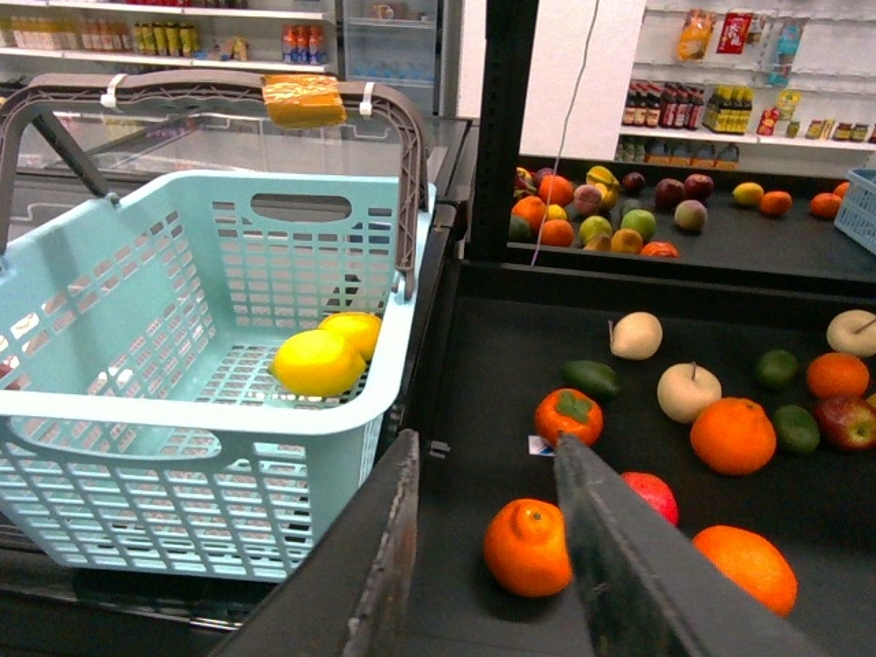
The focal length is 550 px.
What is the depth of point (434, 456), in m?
0.697
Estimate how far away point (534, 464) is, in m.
0.693
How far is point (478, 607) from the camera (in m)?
0.529
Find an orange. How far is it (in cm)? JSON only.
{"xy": [529, 548], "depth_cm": 50.8}
